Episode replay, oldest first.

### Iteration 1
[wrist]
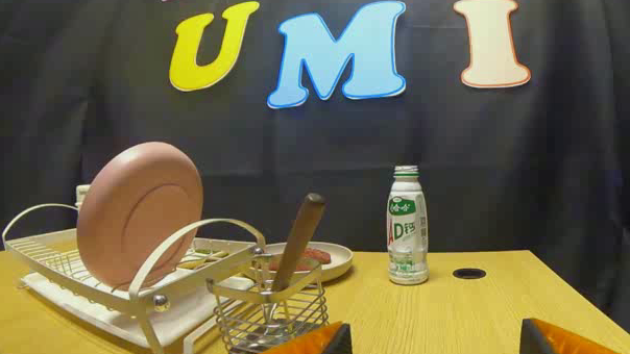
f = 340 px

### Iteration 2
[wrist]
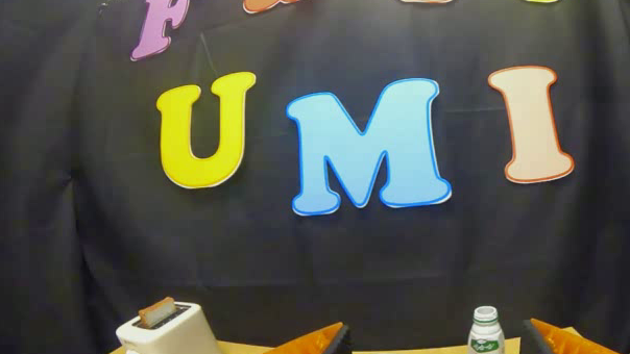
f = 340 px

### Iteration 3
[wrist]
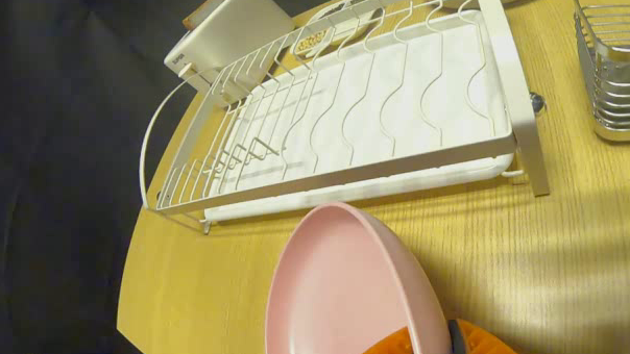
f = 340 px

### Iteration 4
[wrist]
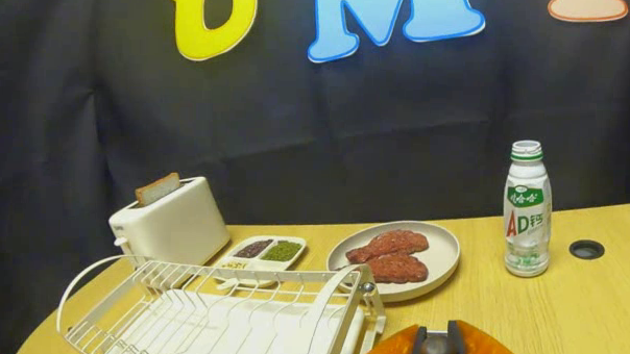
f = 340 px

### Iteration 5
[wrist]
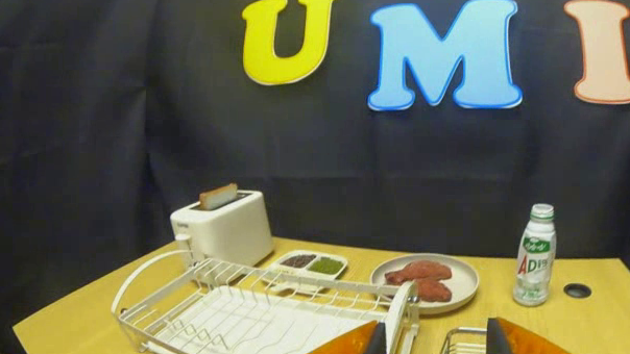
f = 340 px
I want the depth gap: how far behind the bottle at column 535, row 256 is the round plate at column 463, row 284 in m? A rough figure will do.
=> 0.12
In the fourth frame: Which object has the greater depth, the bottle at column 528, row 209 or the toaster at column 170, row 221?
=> toaster
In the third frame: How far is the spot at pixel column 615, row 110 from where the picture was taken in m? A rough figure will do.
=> 0.15
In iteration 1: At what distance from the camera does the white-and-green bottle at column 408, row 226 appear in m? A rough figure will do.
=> 0.46
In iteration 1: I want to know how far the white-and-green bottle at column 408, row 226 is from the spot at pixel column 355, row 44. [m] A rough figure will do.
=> 0.55
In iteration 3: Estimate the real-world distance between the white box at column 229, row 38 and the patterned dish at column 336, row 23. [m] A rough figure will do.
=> 0.22
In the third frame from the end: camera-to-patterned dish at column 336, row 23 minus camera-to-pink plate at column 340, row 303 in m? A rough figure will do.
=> 0.16
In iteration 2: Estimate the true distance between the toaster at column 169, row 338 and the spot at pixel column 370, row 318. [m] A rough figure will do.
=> 0.45
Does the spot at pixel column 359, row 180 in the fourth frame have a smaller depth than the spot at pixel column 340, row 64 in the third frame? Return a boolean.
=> False
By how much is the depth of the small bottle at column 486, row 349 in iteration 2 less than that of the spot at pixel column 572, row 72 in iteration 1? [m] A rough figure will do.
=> 0.20
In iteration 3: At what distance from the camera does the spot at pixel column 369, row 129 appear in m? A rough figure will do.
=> 0.33
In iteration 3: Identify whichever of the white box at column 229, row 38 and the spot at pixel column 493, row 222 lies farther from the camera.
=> white box at column 229, row 38
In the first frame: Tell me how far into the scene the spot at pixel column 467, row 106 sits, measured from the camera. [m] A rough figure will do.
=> 0.67
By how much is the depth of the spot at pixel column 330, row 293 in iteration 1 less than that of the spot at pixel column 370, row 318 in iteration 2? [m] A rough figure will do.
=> 0.24
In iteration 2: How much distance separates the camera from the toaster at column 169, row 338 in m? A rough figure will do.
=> 0.55
